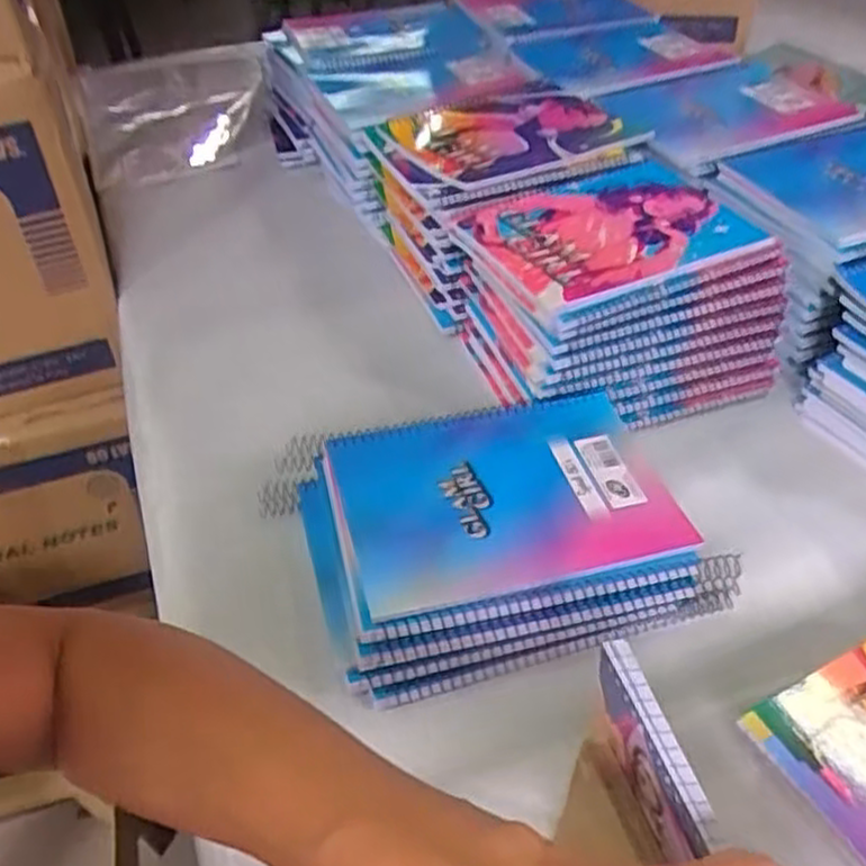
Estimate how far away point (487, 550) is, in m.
0.50
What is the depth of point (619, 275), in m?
0.61
